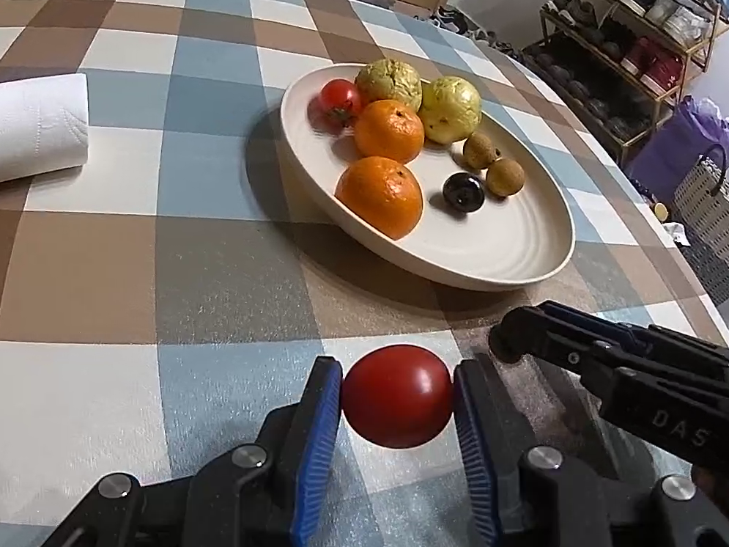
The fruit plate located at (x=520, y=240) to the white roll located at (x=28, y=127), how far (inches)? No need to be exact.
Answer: Roughly 11 in.
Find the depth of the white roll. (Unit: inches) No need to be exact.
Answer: Around 5 in.
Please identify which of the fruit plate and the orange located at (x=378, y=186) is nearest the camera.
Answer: The orange is closest.
